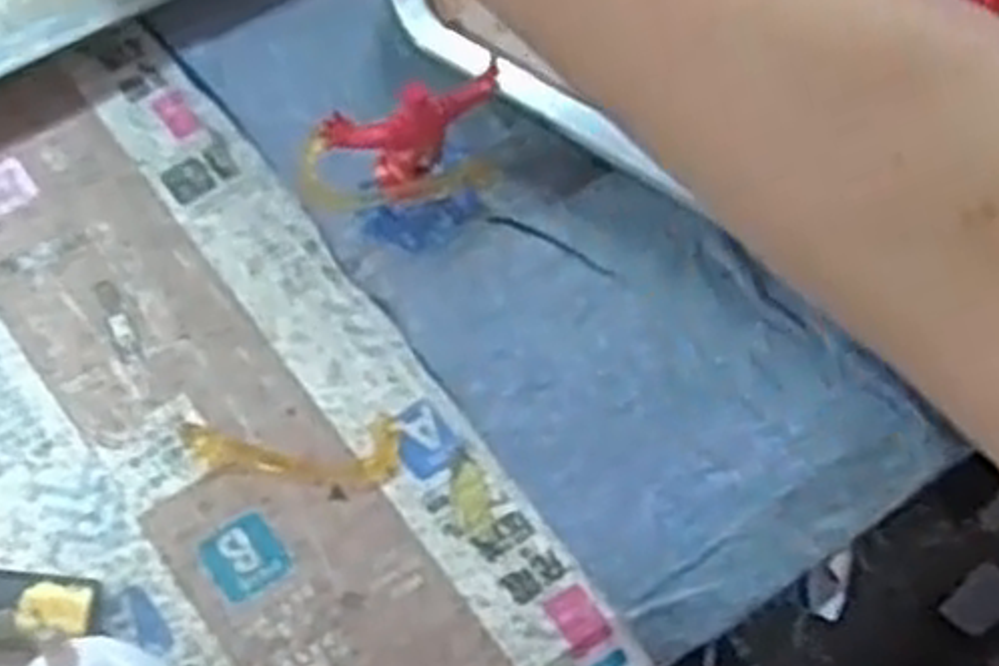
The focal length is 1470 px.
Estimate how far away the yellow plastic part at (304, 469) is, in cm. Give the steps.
Edge pixels: (188, 454), (400, 455)
True span ≈ 5.7 cm
Span in pixels = √((400 − 188)² + (455 − 454)²) = 212 px
Distance = focal length × true span ÷ span in pixels = 1470 × 5.7 ÷ 212 = 39.5 cm
